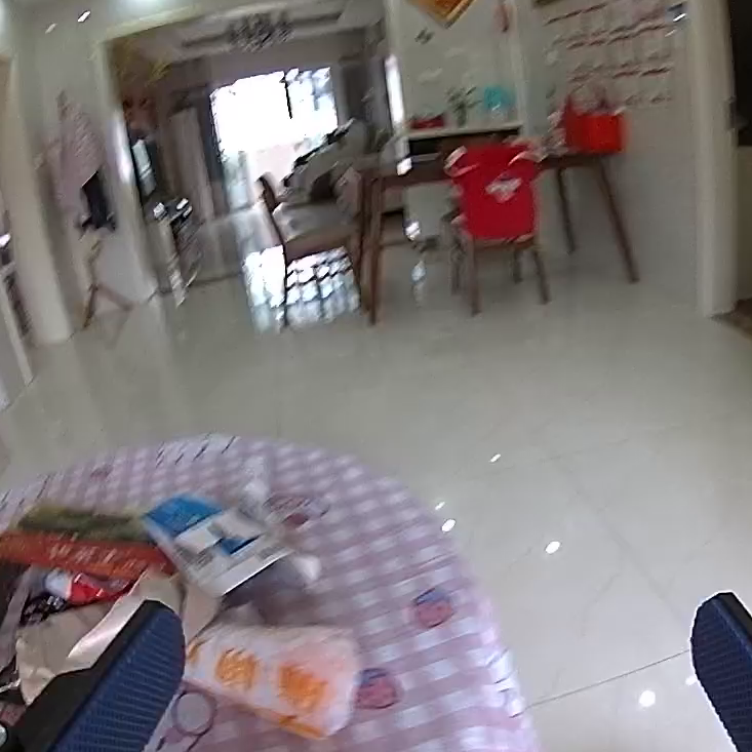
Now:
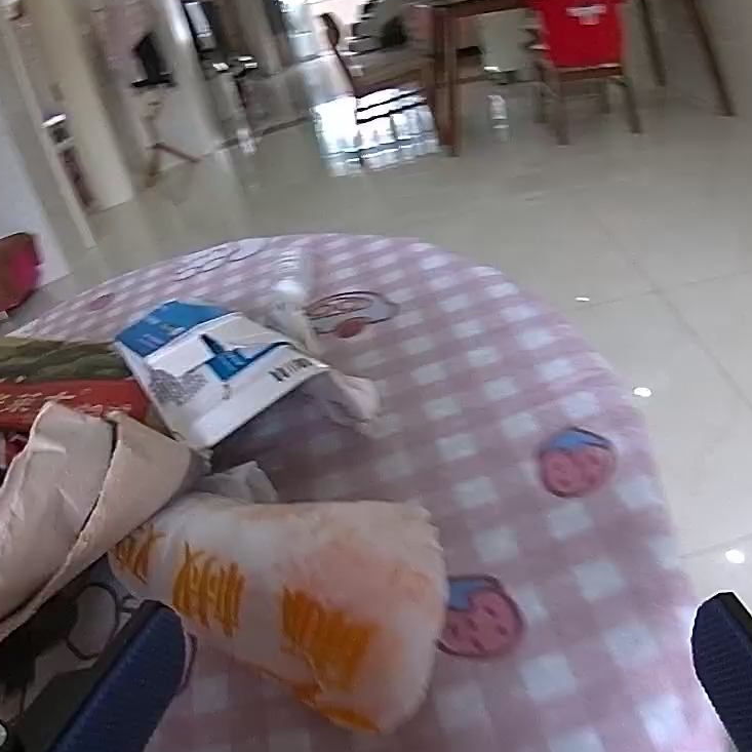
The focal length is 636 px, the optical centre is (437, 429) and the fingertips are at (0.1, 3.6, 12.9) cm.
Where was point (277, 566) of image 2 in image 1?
[276, 655]
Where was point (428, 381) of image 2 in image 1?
[349, 559]
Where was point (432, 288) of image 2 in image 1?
[351, 494]
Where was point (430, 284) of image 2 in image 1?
[350, 491]
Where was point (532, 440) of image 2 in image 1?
[410, 596]
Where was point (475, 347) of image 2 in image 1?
[378, 537]
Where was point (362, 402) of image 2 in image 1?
[309, 571]
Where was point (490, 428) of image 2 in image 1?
[386, 589]
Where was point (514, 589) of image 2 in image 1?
[396, 675]
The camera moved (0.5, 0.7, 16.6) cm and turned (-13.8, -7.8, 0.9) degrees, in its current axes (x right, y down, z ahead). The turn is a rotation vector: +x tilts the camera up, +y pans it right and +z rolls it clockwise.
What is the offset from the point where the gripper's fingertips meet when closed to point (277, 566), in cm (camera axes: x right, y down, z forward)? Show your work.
Same point in image 1: (276, 655)
Lens distortion: too large to triangulate
Depth by eye ~ 14.5 cm
Right of the camera ~ -3.8 cm
Down from the camera ~ 3.3 cm
From the fingertips = (right, down, depth) - fingertips = (-3.8, 3.3, 14.5) - (0.1, 3.6, 12.9) = (-3.9, -0.3, 1.6) cm
Between the fingers? no
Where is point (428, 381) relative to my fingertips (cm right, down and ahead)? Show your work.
Same point in image 1: (349, 559)
Lens distortion: too large to triangulate
Depth by eye ~ 26.3 cm
Right of the camera = (x - centre x) * depth / focal length = (428 - 437) * 26.3 / 636 = -0.4 cm
Down from the camera = (y - centre y) * depth / focal length = (381 - 429) * 26.3 / 636 = -2.0 cm
From the fingertips = (right, down, depth) - fingertips = (-0.4, -2.0, 26.3) - (0.1, 3.6, 12.9) = (-0.5, -5.6, 13.4) cm
Between the fingers? no
